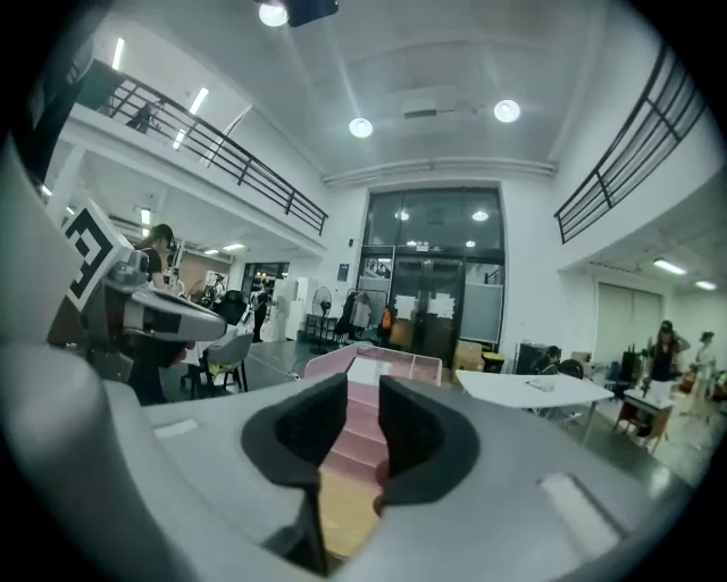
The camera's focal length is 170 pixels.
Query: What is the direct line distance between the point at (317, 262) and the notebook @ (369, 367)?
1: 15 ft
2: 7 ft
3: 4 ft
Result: 1: 15 ft
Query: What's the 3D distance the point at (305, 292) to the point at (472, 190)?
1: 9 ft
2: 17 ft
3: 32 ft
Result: 2: 17 ft
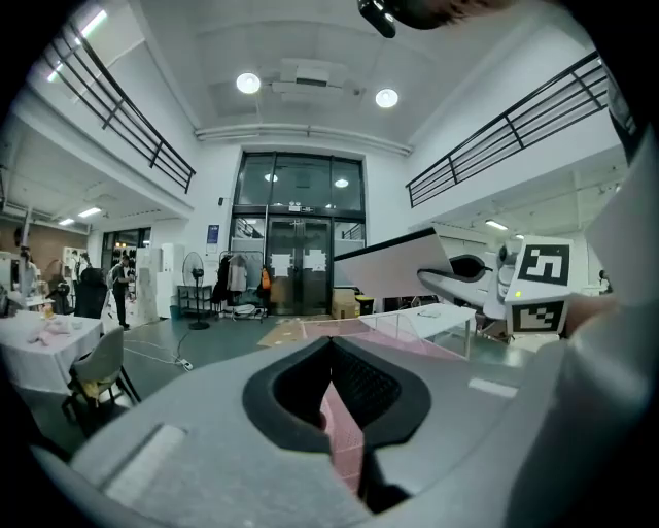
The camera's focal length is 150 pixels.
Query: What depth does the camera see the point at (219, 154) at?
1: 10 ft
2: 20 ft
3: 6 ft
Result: 1: 10 ft
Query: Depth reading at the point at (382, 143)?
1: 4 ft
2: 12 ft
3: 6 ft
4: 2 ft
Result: 2: 12 ft
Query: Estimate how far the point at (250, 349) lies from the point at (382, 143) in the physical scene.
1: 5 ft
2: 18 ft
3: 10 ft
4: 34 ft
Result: 2: 18 ft
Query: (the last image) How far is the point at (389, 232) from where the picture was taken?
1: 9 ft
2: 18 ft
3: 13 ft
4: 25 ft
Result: 3: 13 ft
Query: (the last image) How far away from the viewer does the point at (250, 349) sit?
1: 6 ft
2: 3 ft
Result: 1: 6 ft
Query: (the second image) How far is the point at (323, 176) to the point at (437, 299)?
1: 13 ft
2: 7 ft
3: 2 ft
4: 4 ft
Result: 1: 13 ft
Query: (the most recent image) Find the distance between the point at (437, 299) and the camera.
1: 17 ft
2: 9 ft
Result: 2: 9 ft
